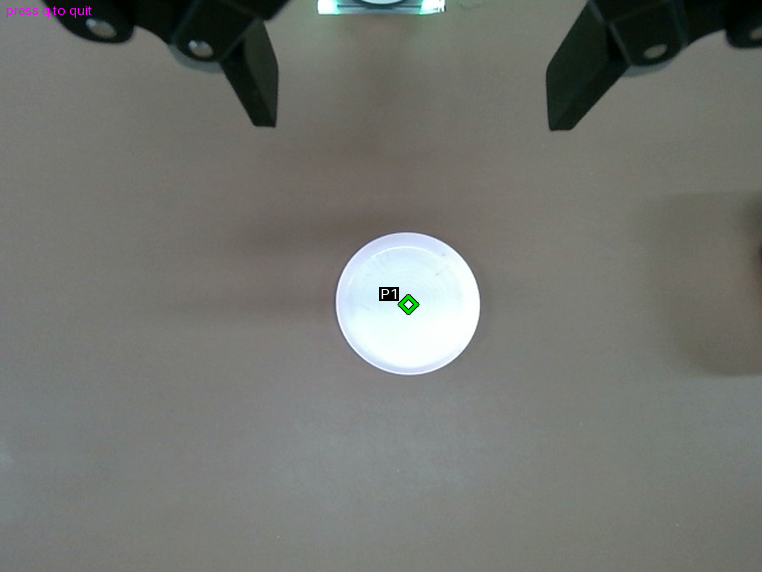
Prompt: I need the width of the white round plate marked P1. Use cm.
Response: 18.7 cm.

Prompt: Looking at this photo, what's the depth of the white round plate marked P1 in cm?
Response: 60.4 cm.

